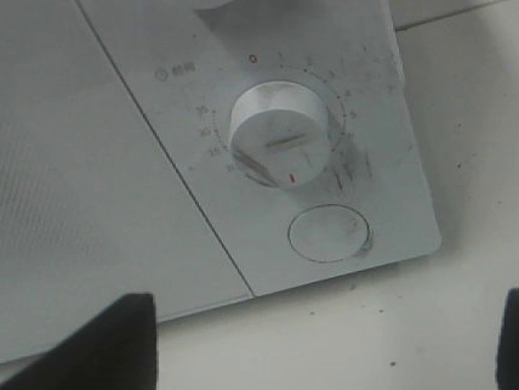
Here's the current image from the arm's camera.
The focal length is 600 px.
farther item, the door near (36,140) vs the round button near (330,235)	the round button
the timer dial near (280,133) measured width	34 mm
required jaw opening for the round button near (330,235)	35 mm
